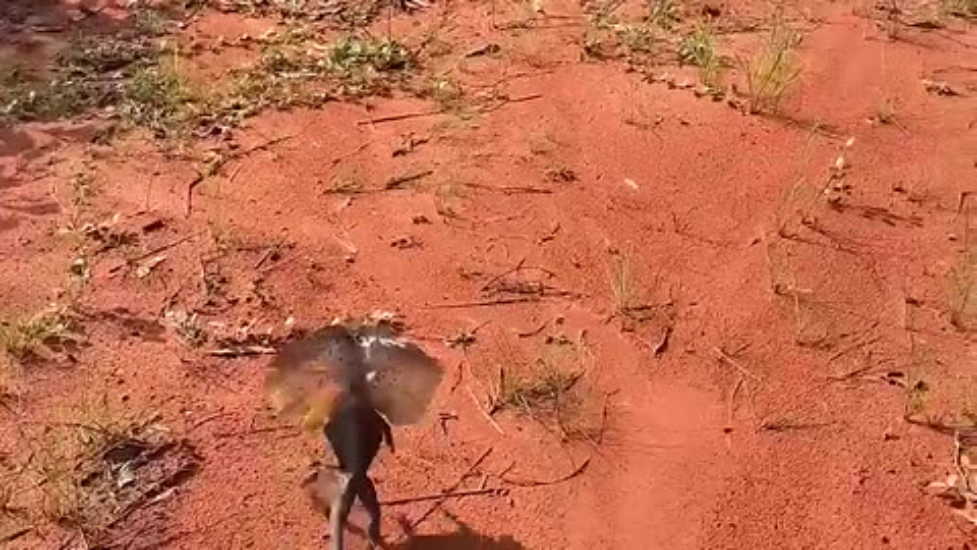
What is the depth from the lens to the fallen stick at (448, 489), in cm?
342.8
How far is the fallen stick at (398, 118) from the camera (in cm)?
507.0
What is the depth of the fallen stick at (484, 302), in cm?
410.5
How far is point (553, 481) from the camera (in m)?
3.457
